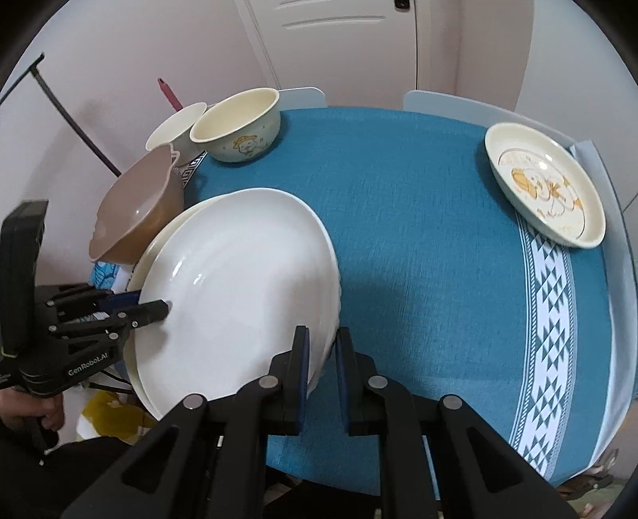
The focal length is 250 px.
What is the distance between the camera and the tabletop at <418, 239> in centimetres? -> Its depth is about 18.3 cm.
What is the distance between the camera and point <326, 88> in centimetres? -> Its depth is about 108.3 cm.
What is the distance between the camera and point <291, 220> in centimetres? -> Its depth is about 14.9 cm.
